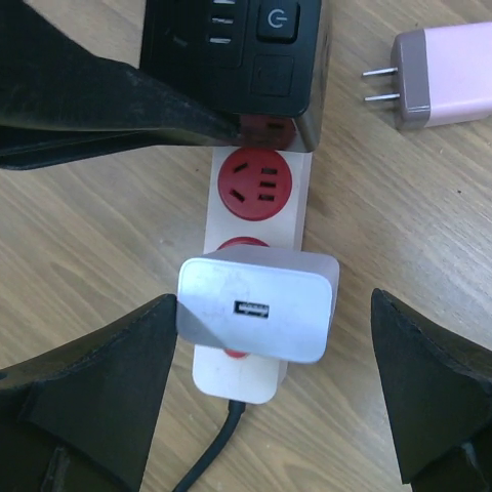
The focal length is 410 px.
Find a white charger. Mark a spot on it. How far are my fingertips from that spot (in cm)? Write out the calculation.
Where the fingertips would meet: pixel (273, 301), depth ≈ 14.9 cm
White charger: pixel (250, 299), depth ≈ 13.9 cm
Forward = object depth - fingertip depth = 13.9 - 14.9 = -1.0 cm
Right of the fingertips ≈ -0.8 cm
Down from the fingertips ≈ -0.2 cm
Distance = √(forward² + right² + down²) = √((-1.0)² + (-0.8)² + (-0.2)²) = 1.3 cm
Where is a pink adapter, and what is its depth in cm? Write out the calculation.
Position in the image: (444, 69)
Edge pixels: (427, 29), (437, 125)
Size in pixels = √((437 - 427)² + (125 - 29)²) = 97 px
Real size ≈ 4.3 cm
Depth = focal length × real size / size in pixels = 410 × 4.3 / 97 = 18.2 cm
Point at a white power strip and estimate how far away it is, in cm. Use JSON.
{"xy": [250, 378], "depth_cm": 20.4}
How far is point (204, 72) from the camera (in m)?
0.131
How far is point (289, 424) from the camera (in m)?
0.234
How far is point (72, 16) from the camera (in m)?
0.238
